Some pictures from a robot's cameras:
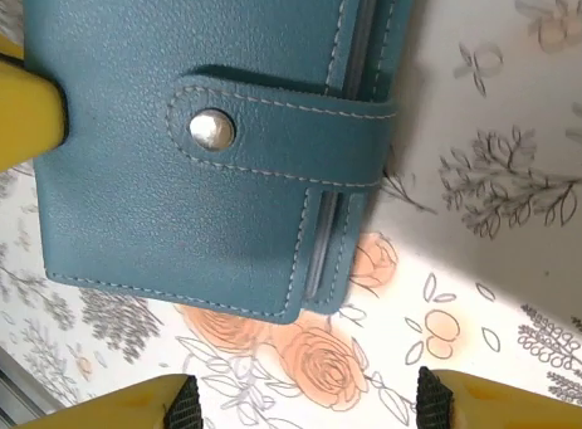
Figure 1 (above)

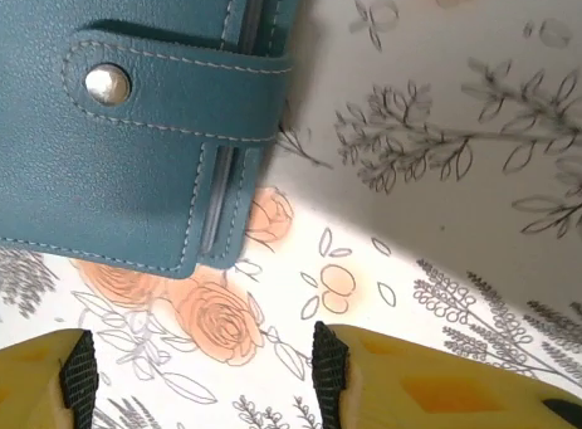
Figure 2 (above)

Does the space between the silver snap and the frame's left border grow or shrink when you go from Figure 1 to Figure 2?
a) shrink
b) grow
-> a
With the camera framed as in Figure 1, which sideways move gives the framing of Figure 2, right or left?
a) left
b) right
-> b
